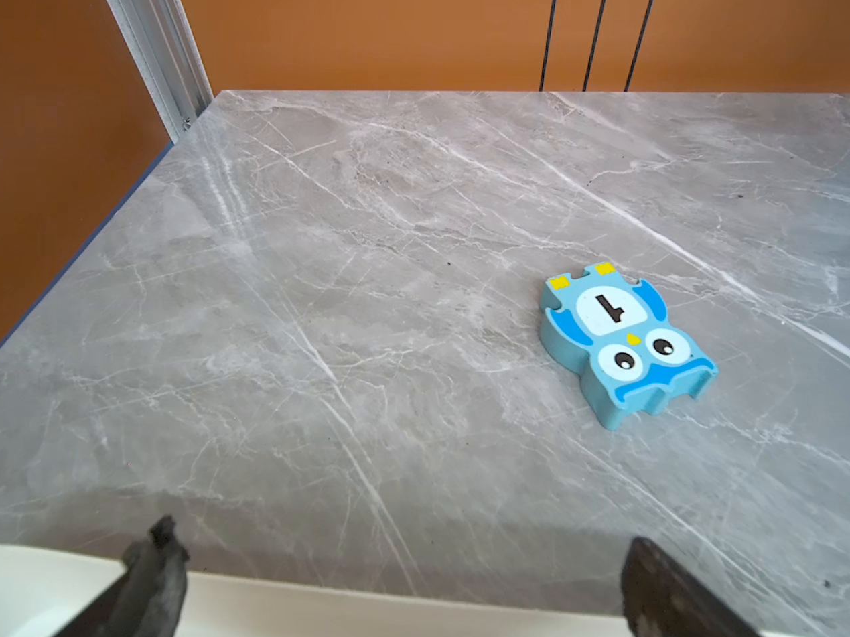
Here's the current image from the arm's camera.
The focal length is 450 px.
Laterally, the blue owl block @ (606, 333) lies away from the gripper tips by 3 inches right.
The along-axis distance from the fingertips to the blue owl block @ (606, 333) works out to 4 inches.
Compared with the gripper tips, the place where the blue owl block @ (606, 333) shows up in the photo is higher.
